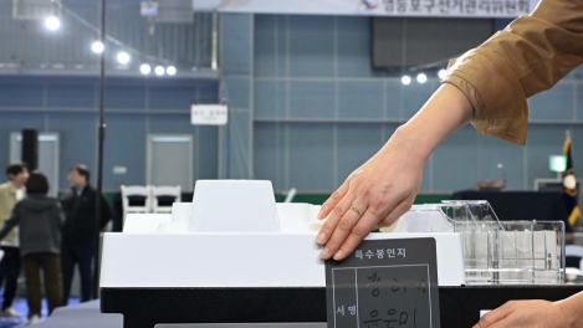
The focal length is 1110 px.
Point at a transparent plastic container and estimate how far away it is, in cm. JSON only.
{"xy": [506, 246], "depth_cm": 111.9}
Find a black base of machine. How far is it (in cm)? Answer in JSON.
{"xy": [313, 309], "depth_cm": 103.1}
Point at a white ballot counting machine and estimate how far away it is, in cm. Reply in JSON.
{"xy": [312, 307], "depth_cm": 103.1}
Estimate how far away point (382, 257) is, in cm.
105.5
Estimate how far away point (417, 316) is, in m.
1.04
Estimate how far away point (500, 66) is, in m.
1.23
